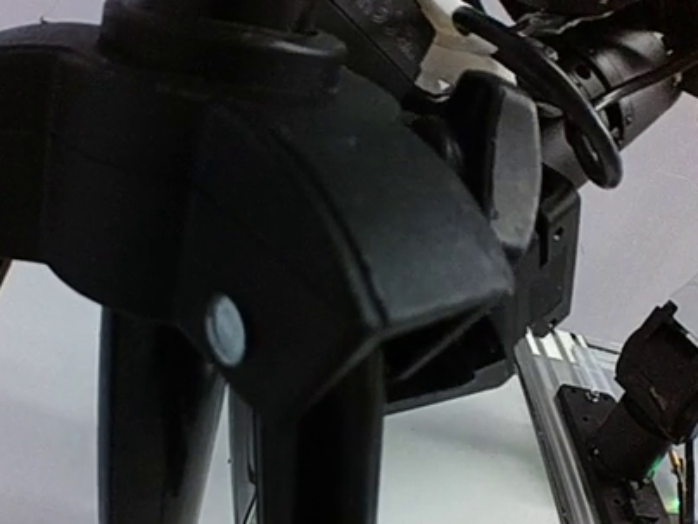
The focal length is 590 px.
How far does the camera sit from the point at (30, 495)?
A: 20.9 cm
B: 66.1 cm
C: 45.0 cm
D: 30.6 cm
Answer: D
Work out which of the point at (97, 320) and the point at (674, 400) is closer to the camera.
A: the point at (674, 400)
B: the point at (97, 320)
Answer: A
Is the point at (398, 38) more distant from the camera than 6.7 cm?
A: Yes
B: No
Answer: A
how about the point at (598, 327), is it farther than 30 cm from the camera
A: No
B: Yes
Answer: B
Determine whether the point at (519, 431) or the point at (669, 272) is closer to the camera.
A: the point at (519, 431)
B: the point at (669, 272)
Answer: A
